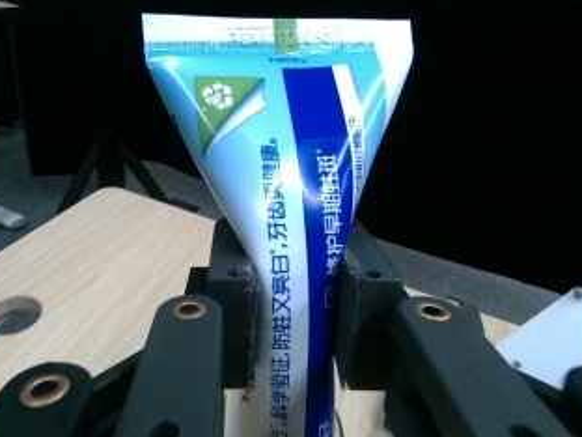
Measured from the camera, the tube at column 293, row 182 is 8 cm away.
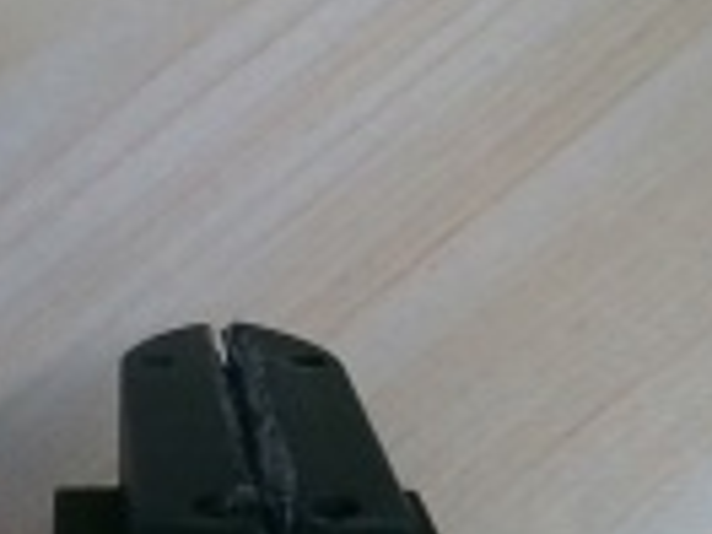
Measured from the camera, the spot at pixel column 558, row 423 is 14 cm away.
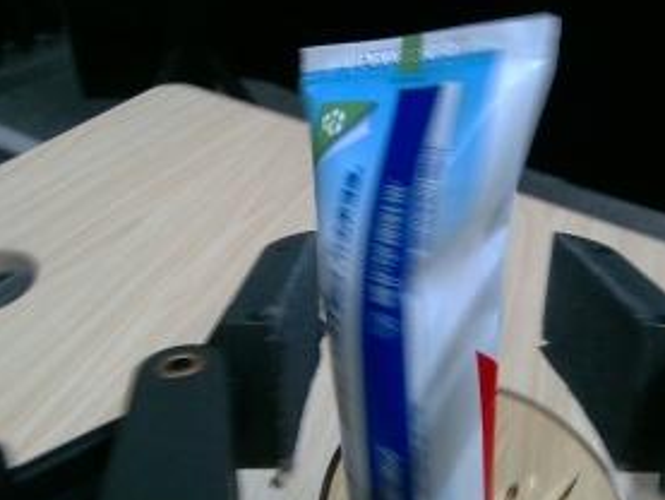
Measured from the camera, the tube at column 426, row 248 is 9 cm away.
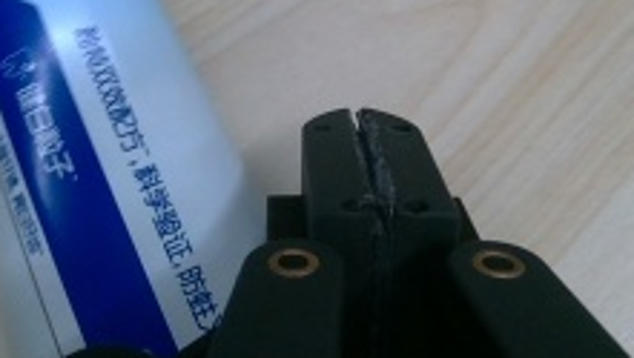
Measured from the camera, the spot at pixel column 535, row 35 is 14 cm away.
